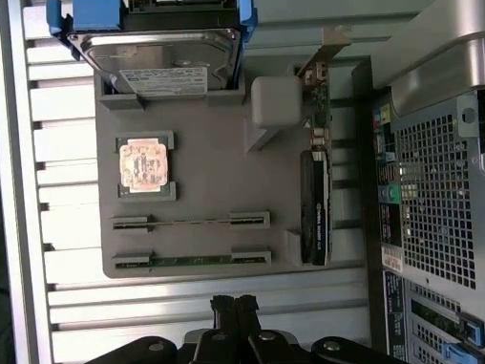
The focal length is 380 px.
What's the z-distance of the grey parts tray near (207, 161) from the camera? 35.9 centimetres or so.
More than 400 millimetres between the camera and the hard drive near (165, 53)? no
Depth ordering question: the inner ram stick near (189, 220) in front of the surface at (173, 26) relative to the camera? no
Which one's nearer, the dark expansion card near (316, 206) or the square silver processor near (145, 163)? The dark expansion card is nearer the lens.
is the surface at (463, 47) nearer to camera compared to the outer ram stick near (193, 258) yes
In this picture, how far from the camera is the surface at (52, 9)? Roughly 19.7 centimetres.
